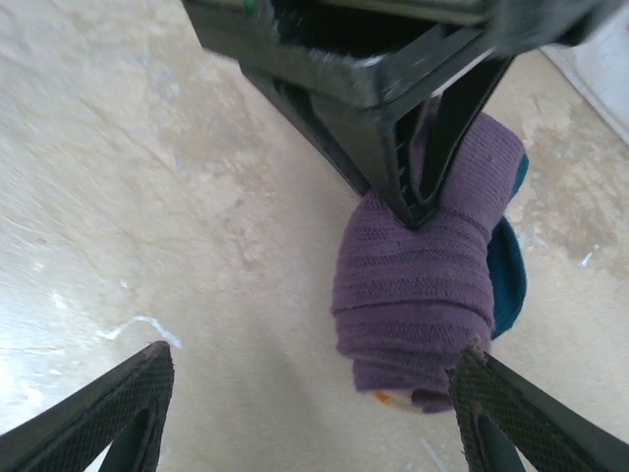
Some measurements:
Question: Compared with pixel (525, 358), is pixel (511, 92) closer to the camera?
Answer: No.

Question: does the camera sit more than 20cm from pixel (294, 361)
Answer: No.

Question: Which is nearer to the camera, would you say: pixel (609, 102) or pixel (476, 324)? Use a full sentence.
Answer: Pixel (609, 102) and pixel (476, 324) differ in depth, and the closer of them is pixel (476, 324).

Question: Compute the depth of pixel (583, 94) in camera coordinates. In cm, please. Use a full sentence.
Answer: As far as I can tell, pixel (583, 94) is 23.5cm from the camera.

Question: How far does the camera sit from pixel (378, 329)? In cm, please. Use a full sentence.
Answer: Measured from the camera, pixel (378, 329) is 12.7cm away.

Question: How far is it from pixel (525, 358) over to pixel (476, 324)? In cm, please. Use a full sentence.
Answer: From pixel (525, 358) to pixel (476, 324) it is 7.8cm.

